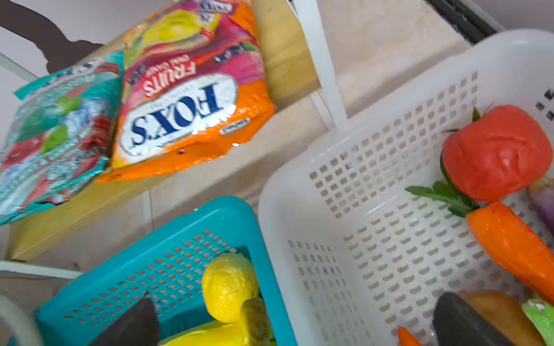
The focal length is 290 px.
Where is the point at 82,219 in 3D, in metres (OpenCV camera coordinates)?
(-0.146, 0.032, 0.232)

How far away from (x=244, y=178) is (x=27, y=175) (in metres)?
0.213

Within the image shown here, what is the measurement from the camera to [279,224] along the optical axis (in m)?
0.226

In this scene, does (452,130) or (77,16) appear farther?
(77,16)

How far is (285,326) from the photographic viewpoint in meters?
0.194

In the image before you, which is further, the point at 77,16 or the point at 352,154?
the point at 77,16

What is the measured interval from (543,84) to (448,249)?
5.90 inches

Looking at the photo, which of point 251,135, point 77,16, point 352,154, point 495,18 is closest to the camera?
point 251,135

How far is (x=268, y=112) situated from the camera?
17.6 cm

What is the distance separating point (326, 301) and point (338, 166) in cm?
9.9

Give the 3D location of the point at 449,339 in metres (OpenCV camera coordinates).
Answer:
(0.053, 0.047, 0.088)

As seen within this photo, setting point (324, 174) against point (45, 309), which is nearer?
point (324, 174)

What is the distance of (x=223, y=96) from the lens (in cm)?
18.7

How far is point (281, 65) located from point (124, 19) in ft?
1.410

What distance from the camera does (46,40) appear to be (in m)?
0.490

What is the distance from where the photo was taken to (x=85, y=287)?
0.919ft

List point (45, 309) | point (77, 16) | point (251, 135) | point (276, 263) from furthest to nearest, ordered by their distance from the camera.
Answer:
point (77, 16) → point (45, 309) → point (276, 263) → point (251, 135)

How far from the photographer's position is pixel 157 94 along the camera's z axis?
208mm

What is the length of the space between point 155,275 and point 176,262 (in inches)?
0.99

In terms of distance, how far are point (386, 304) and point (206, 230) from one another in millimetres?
176

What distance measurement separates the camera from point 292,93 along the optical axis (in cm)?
19.5

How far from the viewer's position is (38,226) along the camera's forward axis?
24.4 cm

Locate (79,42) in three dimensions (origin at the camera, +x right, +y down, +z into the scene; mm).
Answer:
(-342, -215, 506)
